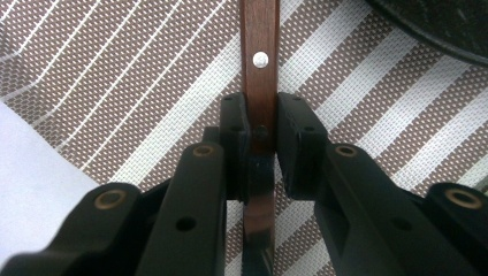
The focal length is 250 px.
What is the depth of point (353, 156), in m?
0.07
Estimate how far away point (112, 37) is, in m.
0.10
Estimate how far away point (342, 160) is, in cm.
7.2
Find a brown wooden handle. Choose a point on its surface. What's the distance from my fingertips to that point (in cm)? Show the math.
Where the fingertips would meet: at (255, 127), depth ≈ 10.8 cm
Brown wooden handle: at (262, 84), depth ≈ 8.9 cm
Forward = object depth - fingertip depth = 8.9 - 10.8 = -1.9 cm
Right of the fingertips ≈ 0.2 cm
Down from the fingertips ≈ -1.5 cm
Straight-line distance = √(forward² + right² + down²) = √((-1.9)² + 0.2² + (-1.5)²) = 2.4 cm
